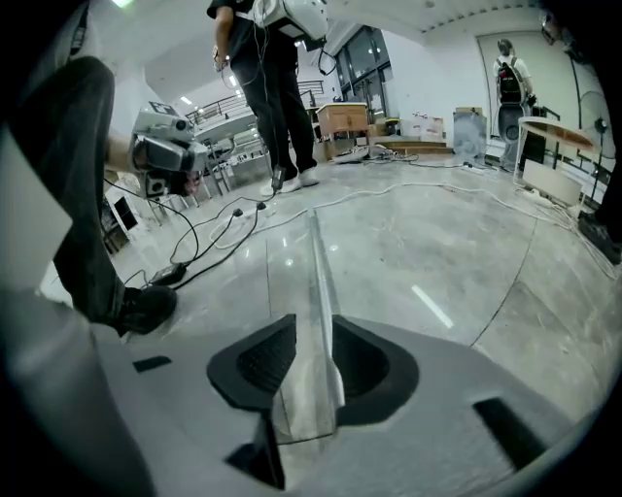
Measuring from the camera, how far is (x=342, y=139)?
182.3cm

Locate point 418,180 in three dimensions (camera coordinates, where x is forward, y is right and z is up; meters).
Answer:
(0.622, 0.543, 0.337)

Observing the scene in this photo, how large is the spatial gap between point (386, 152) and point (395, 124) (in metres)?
3.251

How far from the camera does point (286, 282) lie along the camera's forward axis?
0.844 ft

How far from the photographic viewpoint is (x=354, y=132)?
175.2cm

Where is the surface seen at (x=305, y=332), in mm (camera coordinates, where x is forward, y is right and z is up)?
(177, -10, -116)

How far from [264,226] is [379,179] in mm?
654

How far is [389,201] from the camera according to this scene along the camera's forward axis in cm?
45.8

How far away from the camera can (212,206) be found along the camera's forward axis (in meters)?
1.171

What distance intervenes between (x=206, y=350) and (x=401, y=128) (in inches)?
206.12

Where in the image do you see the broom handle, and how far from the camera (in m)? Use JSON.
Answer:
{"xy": [323, 301], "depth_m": 0.212}

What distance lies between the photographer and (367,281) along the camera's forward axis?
224 mm

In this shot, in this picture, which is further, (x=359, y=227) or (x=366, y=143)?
(x=366, y=143)

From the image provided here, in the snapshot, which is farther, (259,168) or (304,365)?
(259,168)

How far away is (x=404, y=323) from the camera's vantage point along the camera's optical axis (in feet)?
0.508

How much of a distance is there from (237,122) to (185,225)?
1.364 metres

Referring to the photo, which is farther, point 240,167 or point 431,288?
point 240,167

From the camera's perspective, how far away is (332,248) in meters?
0.313
